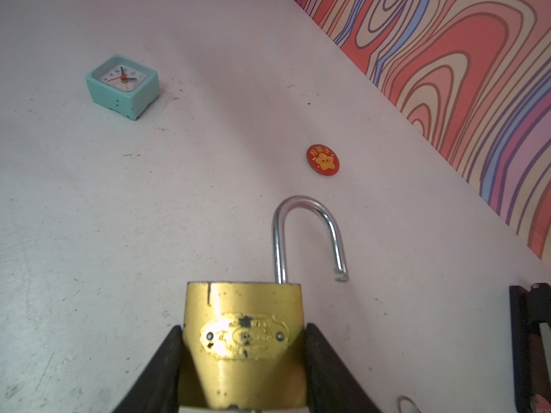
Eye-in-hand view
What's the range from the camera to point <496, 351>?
11.5 inches
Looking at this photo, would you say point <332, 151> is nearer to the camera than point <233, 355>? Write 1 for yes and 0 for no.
0
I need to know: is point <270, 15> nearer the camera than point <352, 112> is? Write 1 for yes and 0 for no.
0
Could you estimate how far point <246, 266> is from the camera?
9.0 inches
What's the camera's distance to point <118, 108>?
9.8 inches
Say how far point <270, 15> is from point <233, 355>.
24.9 inches
